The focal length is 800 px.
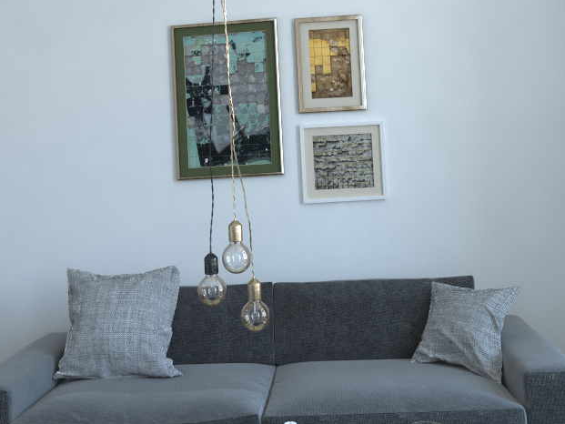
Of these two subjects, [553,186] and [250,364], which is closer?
[250,364]

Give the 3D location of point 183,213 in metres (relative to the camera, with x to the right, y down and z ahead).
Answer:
(-0.52, 0.00, 4.21)

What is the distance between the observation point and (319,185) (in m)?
4.16

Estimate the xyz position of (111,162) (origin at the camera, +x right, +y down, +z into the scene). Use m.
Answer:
(-0.90, -0.26, 4.21)

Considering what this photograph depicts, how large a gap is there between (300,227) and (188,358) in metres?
0.88

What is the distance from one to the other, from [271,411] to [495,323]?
103 centimetres

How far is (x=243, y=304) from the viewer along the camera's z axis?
382 centimetres

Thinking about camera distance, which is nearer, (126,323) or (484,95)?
(126,323)

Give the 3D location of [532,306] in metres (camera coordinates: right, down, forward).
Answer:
(1.27, 0.47, 4.14)

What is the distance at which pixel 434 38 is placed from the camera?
4075 millimetres

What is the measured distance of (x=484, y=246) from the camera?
13.6 ft

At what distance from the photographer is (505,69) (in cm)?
406

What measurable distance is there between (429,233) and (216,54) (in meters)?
1.44

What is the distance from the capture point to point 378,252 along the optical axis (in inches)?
164

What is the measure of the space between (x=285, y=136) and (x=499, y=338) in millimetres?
1474

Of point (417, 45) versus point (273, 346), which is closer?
point (273, 346)

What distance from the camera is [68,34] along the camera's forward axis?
418cm

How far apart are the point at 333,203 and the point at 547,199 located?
3.57 ft

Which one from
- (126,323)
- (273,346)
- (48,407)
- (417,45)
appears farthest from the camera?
(417,45)

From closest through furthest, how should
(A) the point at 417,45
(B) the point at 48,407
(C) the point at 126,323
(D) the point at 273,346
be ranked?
1. (B) the point at 48,407
2. (C) the point at 126,323
3. (D) the point at 273,346
4. (A) the point at 417,45

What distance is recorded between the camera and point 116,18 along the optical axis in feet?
13.6

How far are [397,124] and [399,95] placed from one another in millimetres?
147

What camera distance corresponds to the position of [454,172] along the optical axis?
412cm
